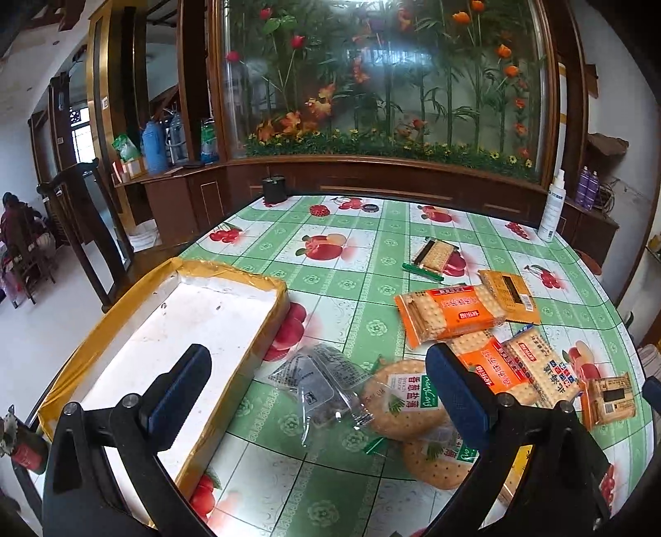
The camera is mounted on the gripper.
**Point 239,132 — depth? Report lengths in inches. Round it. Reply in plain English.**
The camera sees point 239,132 at a depth of 49 in.

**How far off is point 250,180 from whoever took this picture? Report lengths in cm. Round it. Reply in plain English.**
Point 250,180 lies at roughly 132 cm from the camera.

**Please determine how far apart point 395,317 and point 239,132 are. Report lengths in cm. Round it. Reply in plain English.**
Between point 395,317 and point 239,132, the distance is 139 cm.

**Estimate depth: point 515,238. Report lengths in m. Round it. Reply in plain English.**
From the lens, point 515,238 is about 0.42 m away.

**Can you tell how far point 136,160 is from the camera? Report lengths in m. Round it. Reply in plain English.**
The camera sees point 136,160 at a depth of 1.36 m.

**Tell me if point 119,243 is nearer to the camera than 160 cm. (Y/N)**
Y

